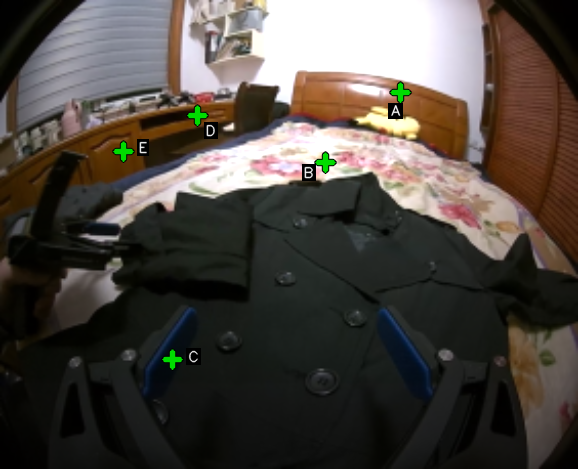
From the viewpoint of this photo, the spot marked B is 22.2 inches away.
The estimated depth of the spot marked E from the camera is 37.7 inches.
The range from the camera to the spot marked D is 53.1 inches.
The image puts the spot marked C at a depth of 3.0 inches.
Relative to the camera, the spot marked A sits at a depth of 47.2 inches.
